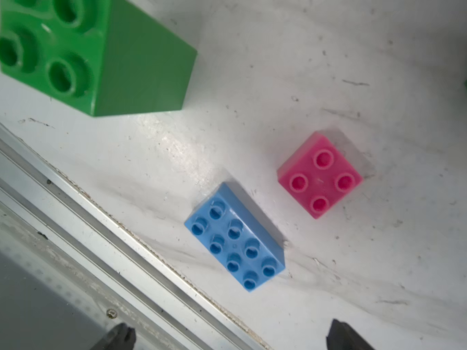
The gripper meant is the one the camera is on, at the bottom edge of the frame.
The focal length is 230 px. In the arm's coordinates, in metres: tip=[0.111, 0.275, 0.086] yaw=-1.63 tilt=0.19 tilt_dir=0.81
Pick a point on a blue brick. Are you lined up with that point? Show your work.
Blue brick: at (234, 238)
Going straight down, the gripper lands at: (244, 260)
Error right in the picture: about -0.007 m
Error up in the picture: about 0.016 m
Picture right, in the arm's axes = (cos(yaw), sin(yaw)) = (cos(-1.63), sin(-1.63)) = (-0.059, -0.998)
Picture up, in the arm's axes = (-sin(yaw), cos(yaw)) = (0.998, -0.059)
Move = error right * picture right + error up * picture up = -0.007 * (-0.059, -0.998) + 0.016 * (0.998, -0.059) = (0.016, 0.006) m
Target = tip + move = (0.111, 0.275) + (0.016, 0.006) = (0.127, 0.281) m
Distance to move = sqrt(0.016^2 + 0.006^2) = 0.017 m
Lined up (within 0.02 m)? 0.017 < 0.02, so yes
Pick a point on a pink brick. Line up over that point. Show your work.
Pink brick: at (319, 177)
Going straight down, the gripper lands at: (244, 260)
Error right in the picture: about 0.038 m
Error up in the picture: about 0.052 m
Picture right, in the arm's axes = (cos(yaw), sin(yaw)) = (cos(-1.63), sin(-1.63)) = (-0.059, -0.998)
Picture up, in the arm's axes = (-sin(yaw), cos(yaw)) = (0.998, -0.059)
Move = error right * picture right + error up * picture up = 0.038 * (-0.059, -0.998) + 0.052 * (0.998, -0.059) = (0.050, -0.041) m
Target = tip + move = (0.111, 0.275) + (0.050, -0.041) = (0.161, 0.234) m
Distance to move = sqrt(0.050^2 + (-0.041)^2) = 0.065 m
Lined up before the move (within 0.02 m)? 0.065 >= 0.02, so no
